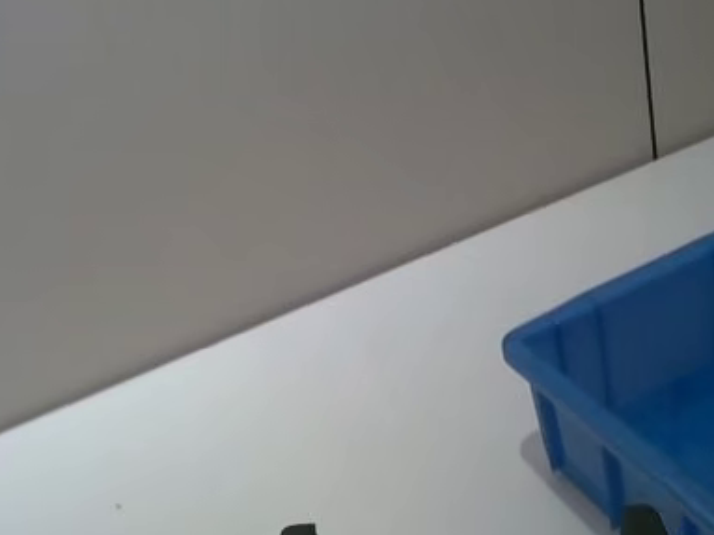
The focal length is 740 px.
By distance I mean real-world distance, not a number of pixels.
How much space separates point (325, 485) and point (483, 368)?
0.391ft

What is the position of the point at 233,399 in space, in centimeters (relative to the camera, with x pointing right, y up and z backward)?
(-7.7, -8.4, -47.4)

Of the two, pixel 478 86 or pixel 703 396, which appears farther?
pixel 478 86

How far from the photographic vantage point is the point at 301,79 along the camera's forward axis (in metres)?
0.518

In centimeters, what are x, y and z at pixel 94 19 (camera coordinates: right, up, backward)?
(-15.8, 15.0, -46.6)

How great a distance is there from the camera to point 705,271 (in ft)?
1.158

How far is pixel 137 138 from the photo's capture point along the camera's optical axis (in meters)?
0.492

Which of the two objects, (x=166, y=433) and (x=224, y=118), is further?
(x=224, y=118)

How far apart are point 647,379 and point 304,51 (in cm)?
31.3

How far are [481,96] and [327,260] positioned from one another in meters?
0.174

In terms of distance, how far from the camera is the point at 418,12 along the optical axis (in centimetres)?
53.0

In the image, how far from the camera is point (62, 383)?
0.529 m

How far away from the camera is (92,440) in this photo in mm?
475

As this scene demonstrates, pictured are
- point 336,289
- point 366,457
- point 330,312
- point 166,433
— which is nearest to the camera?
point 366,457

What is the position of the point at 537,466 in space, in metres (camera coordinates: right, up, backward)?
(0.089, -0.098, -0.351)

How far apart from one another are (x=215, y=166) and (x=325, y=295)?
0.130 metres

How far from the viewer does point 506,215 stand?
613 millimetres

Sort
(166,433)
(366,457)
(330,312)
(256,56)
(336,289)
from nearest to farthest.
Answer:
(366,457), (166,433), (256,56), (330,312), (336,289)

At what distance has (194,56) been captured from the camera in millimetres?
489

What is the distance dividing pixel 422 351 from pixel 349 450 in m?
0.091

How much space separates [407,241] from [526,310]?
14.2 centimetres

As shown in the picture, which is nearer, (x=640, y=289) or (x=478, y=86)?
(x=640, y=289)

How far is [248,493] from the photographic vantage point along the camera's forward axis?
1.290 feet
